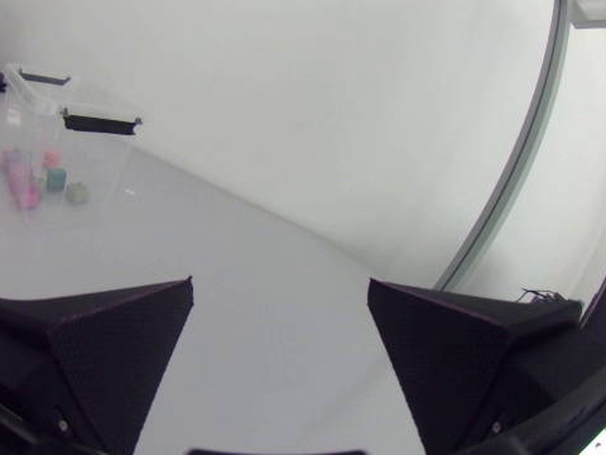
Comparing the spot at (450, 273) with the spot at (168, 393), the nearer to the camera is the spot at (168, 393).
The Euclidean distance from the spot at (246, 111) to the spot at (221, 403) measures 0.681 m.
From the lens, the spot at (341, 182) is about 0.803 m away.
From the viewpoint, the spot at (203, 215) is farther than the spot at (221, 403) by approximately 0.343 m.
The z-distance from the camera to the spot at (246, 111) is 0.711 m.
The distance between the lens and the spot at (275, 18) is 0.616 m.
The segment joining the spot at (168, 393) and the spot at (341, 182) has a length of 0.695 m.
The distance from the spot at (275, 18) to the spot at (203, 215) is 0.551 m.
